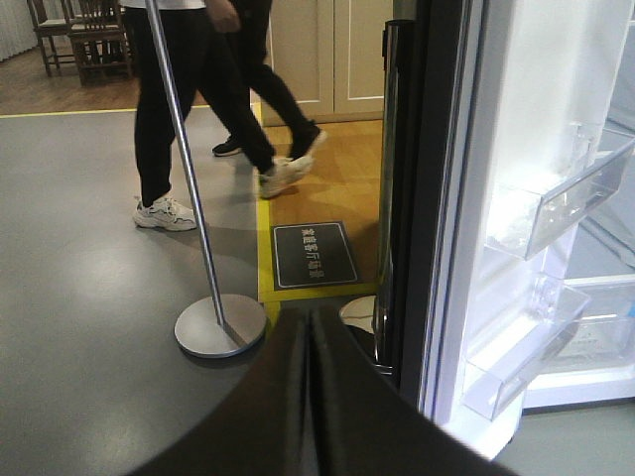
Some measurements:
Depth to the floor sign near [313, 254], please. around 189 centimeters
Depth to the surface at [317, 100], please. around 326 centimeters
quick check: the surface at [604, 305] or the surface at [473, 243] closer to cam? the surface at [473, 243]
